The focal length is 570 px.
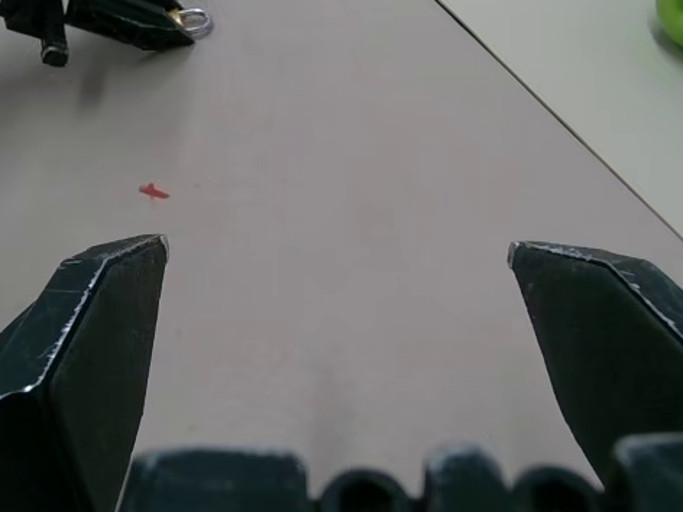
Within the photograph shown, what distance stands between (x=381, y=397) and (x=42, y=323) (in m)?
0.177

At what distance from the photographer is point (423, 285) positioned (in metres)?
0.255

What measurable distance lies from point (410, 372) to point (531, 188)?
12.1 cm

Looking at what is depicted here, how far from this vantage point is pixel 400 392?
228 mm

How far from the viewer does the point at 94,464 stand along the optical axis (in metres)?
0.066

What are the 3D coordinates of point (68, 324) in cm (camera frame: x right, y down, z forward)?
(-3.1, 0.8, 6.3)

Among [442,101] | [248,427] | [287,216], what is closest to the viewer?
[248,427]

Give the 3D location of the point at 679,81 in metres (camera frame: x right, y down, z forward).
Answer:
(0.200, -0.104, 0.345)

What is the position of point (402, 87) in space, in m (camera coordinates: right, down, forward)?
(0.035, -0.096, 0.324)

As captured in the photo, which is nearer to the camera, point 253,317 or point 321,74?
point 253,317

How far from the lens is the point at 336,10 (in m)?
0.357

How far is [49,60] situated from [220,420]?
208mm

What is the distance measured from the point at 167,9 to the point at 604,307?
321mm

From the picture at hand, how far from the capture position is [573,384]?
0.088 metres

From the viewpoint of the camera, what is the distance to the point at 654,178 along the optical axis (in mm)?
303

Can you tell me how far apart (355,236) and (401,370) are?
0.218ft

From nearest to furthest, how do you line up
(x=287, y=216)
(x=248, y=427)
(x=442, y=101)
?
1. (x=248, y=427)
2. (x=287, y=216)
3. (x=442, y=101)

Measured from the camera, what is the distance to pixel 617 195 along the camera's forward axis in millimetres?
295

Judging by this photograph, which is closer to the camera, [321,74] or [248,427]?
[248,427]

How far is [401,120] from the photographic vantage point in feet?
1.015

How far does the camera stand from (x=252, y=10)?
1.145ft

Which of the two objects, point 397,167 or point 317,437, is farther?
point 397,167

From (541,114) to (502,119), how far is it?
2.4 centimetres
